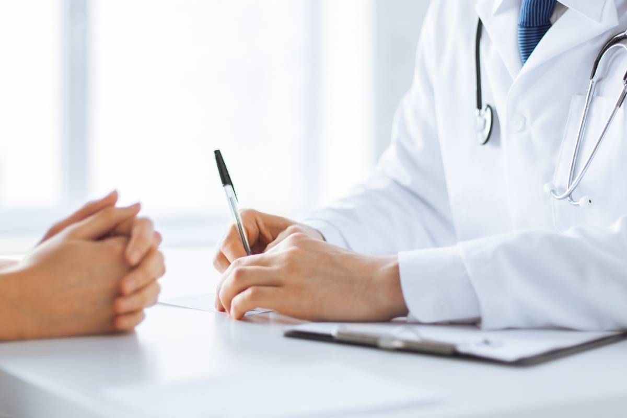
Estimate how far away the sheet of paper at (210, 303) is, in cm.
173.4
